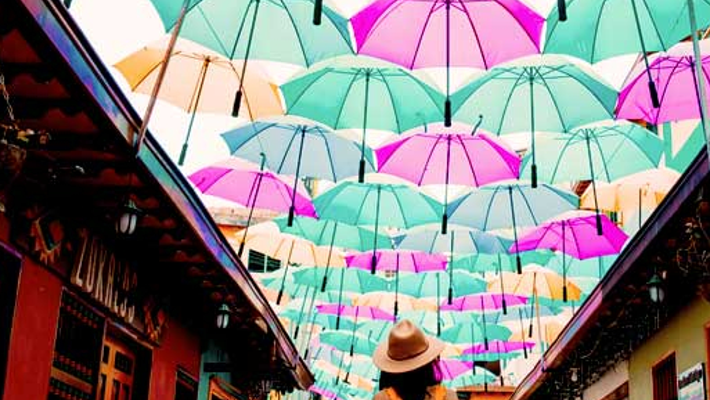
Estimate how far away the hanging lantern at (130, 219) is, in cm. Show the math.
Opposite edges: (133, 200), (121, 234)
True size ~ 25.0 cm
Size in pixels = sqrt((133 - 121)**2 + (234 - 200)**2) = 36 px
Focal length ~ 880 px
Distance = focal length * true size / size in pixels = 880 * 25.0 / 36 = 611.1 cm
